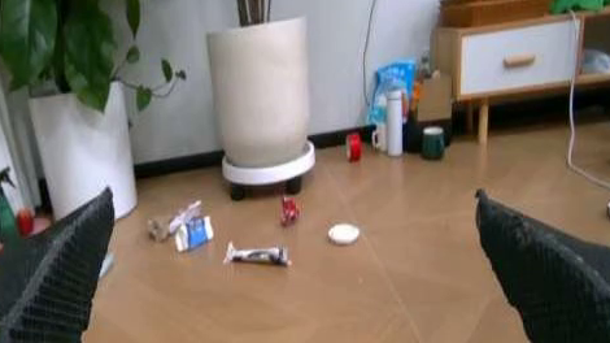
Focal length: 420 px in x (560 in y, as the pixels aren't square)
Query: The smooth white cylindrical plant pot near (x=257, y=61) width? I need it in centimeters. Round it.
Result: roughly 37 centimeters
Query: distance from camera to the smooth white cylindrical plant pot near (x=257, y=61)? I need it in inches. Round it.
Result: About 60 inches from the camera.
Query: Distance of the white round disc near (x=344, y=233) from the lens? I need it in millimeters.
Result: Maybe 1286 millimeters.
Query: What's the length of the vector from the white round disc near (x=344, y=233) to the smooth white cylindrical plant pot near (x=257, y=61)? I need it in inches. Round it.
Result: I'd say 22 inches.
